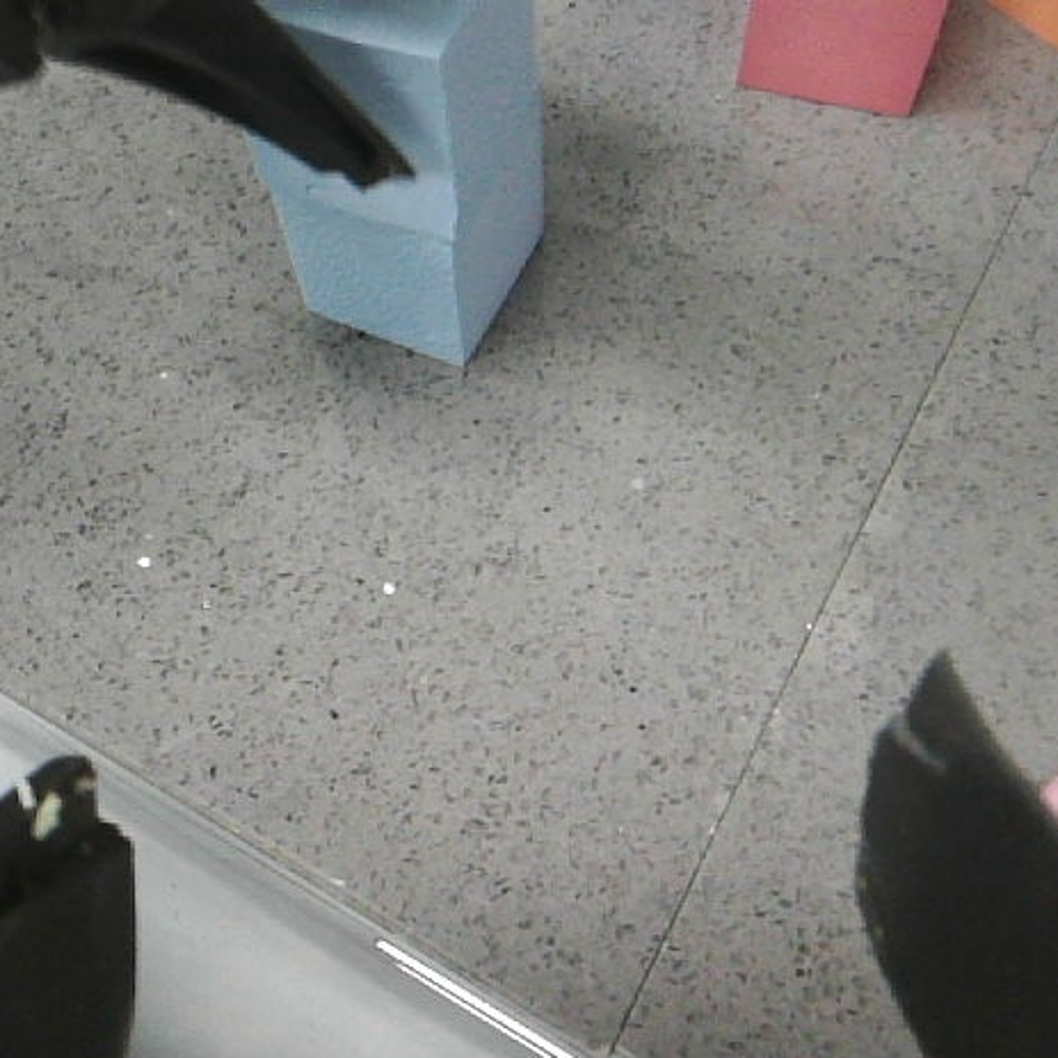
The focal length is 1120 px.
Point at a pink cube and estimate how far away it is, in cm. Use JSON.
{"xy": [860, 55], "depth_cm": 37.5}
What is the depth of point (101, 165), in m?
0.41
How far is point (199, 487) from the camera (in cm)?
34.1
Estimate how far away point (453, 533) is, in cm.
32.8
